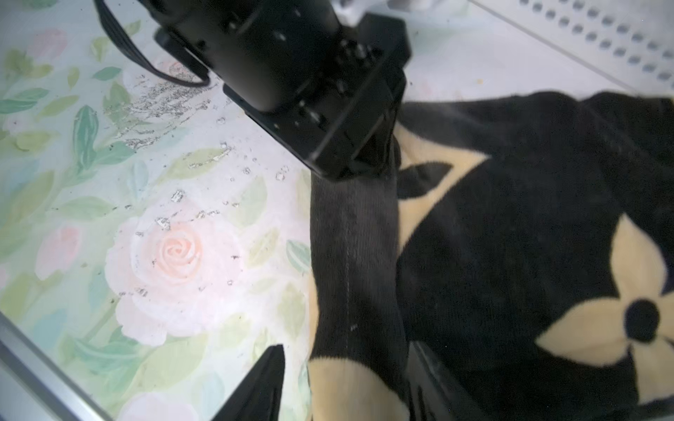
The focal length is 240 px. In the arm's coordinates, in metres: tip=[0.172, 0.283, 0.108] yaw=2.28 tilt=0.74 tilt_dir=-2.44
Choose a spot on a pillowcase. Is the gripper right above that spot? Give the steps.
Pillowcase: pixel (353, 255)
Spot straight below the gripper: (338, 324)
Offset right in the picture ≈ 0.011 m
Offset up in the picture ≈ 0.045 m
Picture right, in the arm's axes = (cos(yaw), sin(yaw)) = (cos(2.28), sin(2.28)) = (-0.651, 0.759)
Picture up, in the arm's axes = (-sin(yaw), cos(yaw)) = (-0.759, -0.651)
Move = offset right × picture right + offset up × picture up = 0.011 × (-0.651, 0.759) + 0.045 × (-0.759, -0.651) = (-0.041, -0.021) m
New position = tip + move = (0.172, 0.283) + (-0.041, -0.021) = (0.131, 0.262) m
Distance to move = √((-0.041)² + (-0.021)²) = 0.046 m
Lined up (within 0.02 m)? 0.046 ≥ 0.02, so no
